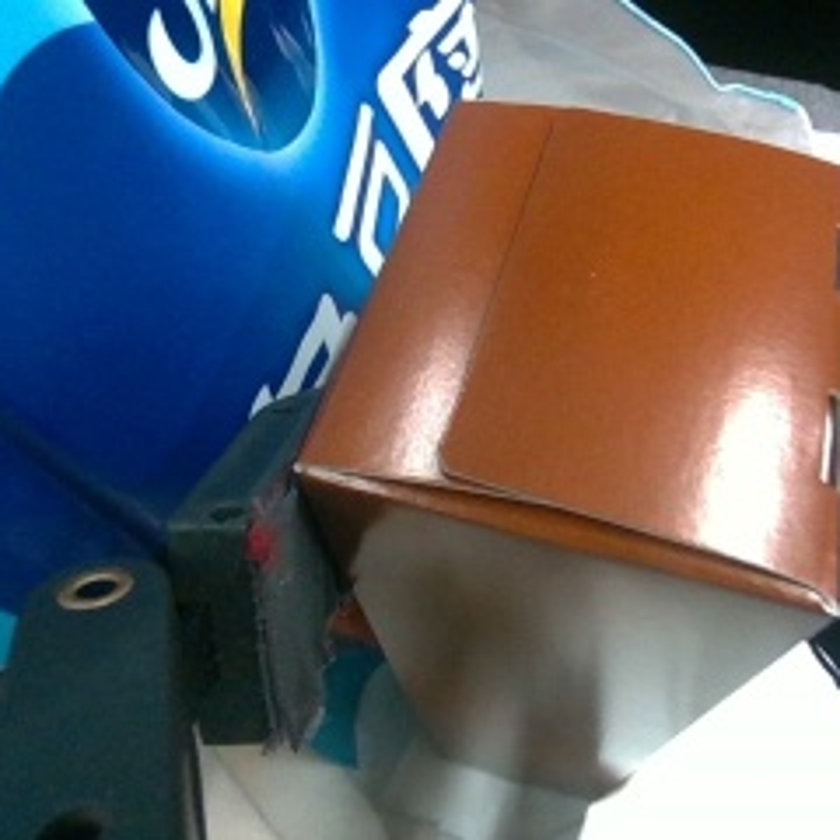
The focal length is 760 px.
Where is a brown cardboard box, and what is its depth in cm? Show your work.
Location: (565, 460)
Edges: (306, 445), (828, 454)
Size in the image = √((828 − 306)² + (454 − 445)²) = 522 px
Physical size ≈ 4.9 cm
Depth = focal length × physical size / size in the image = 760 × 4.9 / 522 = 7.1 cm
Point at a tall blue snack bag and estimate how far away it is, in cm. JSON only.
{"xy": [78, 190], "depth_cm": 7.5}
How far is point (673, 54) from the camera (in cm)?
21.1
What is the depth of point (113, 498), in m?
0.08
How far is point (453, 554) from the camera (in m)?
0.07
